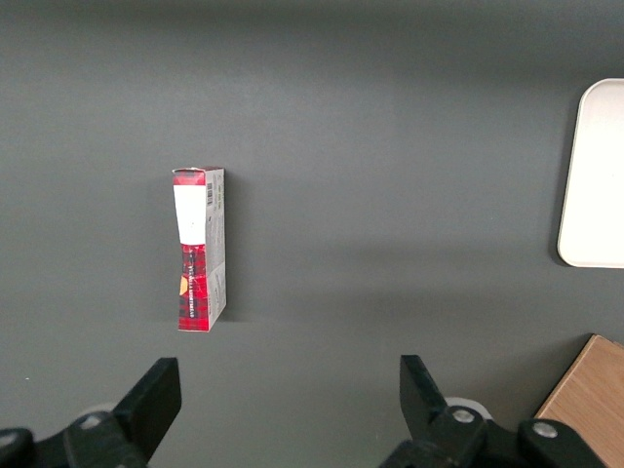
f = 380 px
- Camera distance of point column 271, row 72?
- Approx. 500 mm
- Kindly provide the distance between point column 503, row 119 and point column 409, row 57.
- Approx. 156 mm
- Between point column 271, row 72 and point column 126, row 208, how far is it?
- Approx. 276 mm
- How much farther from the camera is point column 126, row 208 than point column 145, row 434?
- Approx. 419 mm
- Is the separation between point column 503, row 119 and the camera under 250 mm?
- No
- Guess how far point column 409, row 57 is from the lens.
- Approx. 498 mm
